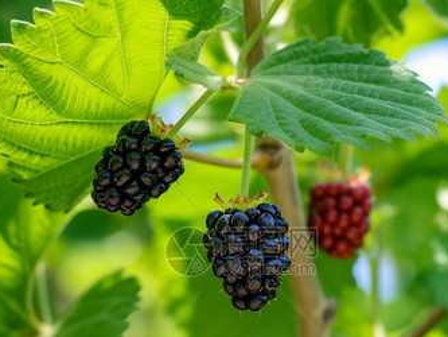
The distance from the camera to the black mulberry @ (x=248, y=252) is 29.0 centimeters.
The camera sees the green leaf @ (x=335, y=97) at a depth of 30.1 centimeters.
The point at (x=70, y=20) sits 29.1 centimeters from the camera.
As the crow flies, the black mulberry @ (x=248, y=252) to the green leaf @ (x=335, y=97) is 4.5 centimeters.
